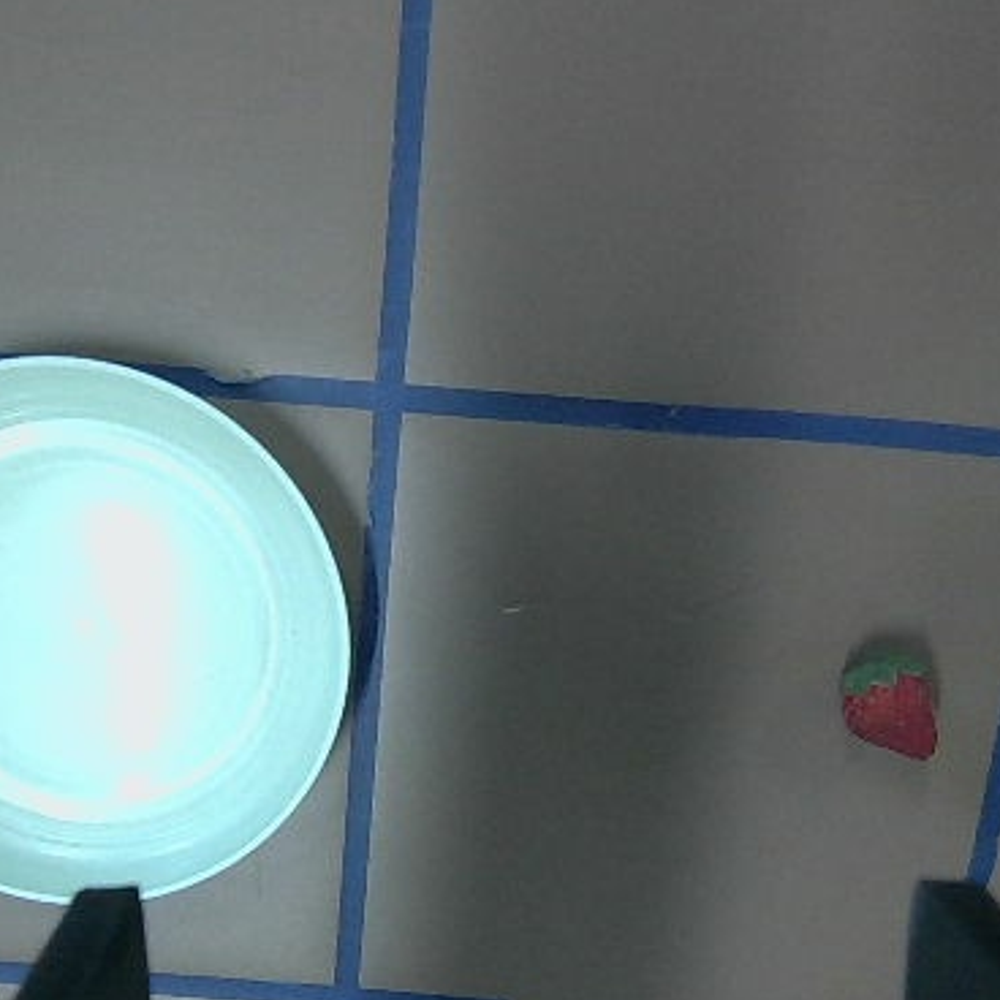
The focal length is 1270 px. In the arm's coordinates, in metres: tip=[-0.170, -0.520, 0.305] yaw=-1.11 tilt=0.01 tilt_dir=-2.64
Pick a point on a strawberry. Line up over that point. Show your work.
Strawberry: pixel (889, 699)
Going straight down, the gripper lands at: (483, 540)
Error right in the picture ≈ 0.139 m
Error up in the picture ≈ -0.052 m
Picture right, in the arm's axes = (cos(yaw), sin(yaw)) = (cos(-1.11), sin(-1.11)) = (0.445, -0.896)
Picture up, in the arm's axes = (-sin(yaw), cos(yaw)) = (0.896, 0.445)
Move = error right * picture right + error up * picture up = 0.139 * (0.445, -0.896) + (-0.052) * (0.896, 0.445) = (0.015, -0.148) m
New position = tip + move = (-0.170, -0.520) + (0.015, -0.148) = (-0.155, -0.668) m
Distance to move = sqrt(0.015^2 + (-0.148)^2) = 0.149 m
Already lined up (within 0.02 m)? 0.149 >= 0.02, so no
